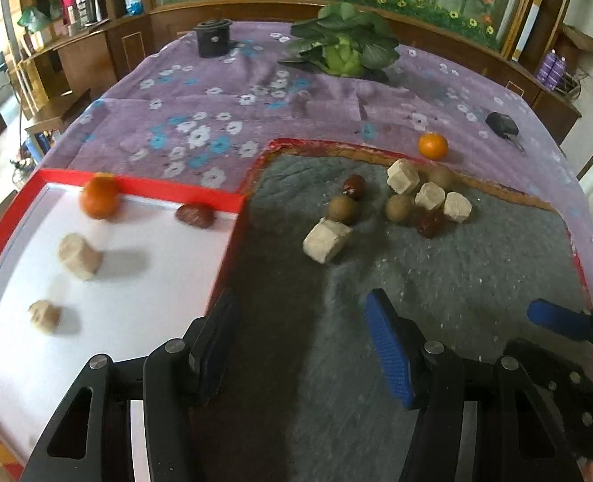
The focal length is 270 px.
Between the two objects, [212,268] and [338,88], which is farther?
[338,88]

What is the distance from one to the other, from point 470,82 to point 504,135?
0.215 metres

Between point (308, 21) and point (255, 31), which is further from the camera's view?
point (255, 31)

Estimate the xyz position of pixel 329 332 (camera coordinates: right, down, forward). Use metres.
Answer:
(0.020, 0.057, 0.161)

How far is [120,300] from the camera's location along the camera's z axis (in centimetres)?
15.5

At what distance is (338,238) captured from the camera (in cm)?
17.2

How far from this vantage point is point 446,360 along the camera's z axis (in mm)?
69

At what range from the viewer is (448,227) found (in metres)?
0.212

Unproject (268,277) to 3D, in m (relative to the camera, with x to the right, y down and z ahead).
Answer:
(-0.018, 0.024, 0.179)

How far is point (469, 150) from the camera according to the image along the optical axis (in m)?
0.275

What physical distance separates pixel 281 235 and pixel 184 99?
0.246m

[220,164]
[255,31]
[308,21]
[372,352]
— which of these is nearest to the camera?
[372,352]

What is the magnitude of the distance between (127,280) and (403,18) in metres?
1.349

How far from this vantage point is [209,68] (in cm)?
35.2

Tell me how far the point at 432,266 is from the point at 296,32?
0.358 metres

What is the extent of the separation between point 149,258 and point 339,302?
135 millimetres

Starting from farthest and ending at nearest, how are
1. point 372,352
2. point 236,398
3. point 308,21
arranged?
point 308,21, point 372,352, point 236,398

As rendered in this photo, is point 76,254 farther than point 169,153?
No

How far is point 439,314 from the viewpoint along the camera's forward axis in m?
0.172

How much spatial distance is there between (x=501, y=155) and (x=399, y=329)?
35.9 cm

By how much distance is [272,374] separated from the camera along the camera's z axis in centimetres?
14.4

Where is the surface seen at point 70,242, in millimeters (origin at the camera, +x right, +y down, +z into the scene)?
(-159, 4, 143)

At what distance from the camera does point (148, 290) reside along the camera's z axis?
0.161 metres
